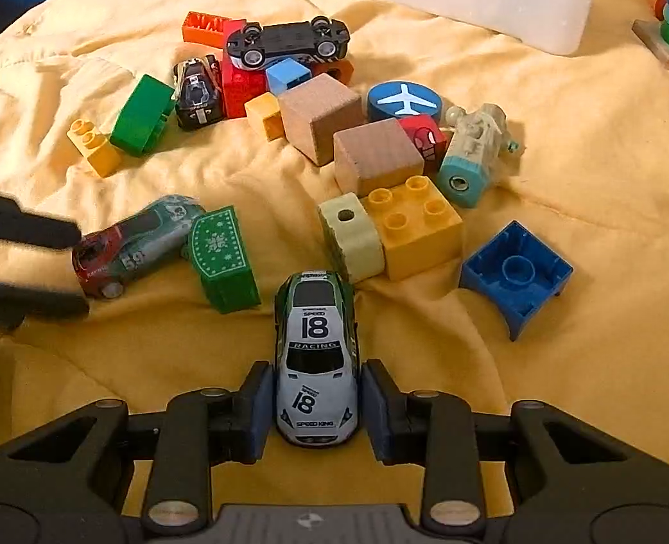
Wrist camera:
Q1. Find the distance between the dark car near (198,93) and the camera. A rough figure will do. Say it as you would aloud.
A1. twenty-four centimetres

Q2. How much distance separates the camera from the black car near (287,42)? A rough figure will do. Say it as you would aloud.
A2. twenty-two centimetres

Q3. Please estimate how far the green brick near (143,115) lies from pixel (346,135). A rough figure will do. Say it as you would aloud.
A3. ten centimetres

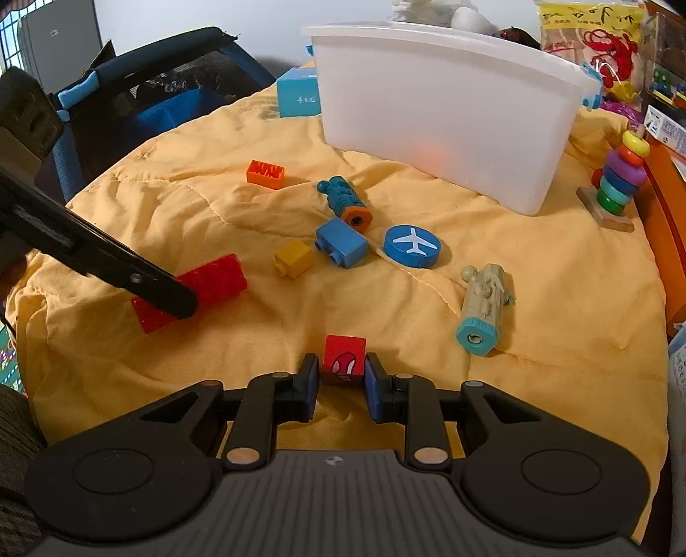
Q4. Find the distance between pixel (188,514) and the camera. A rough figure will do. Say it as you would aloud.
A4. four centimetres

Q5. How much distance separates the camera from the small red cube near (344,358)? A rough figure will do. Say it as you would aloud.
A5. fourteen centimetres

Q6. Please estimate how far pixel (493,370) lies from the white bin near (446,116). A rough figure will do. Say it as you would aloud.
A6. nineteen centimetres

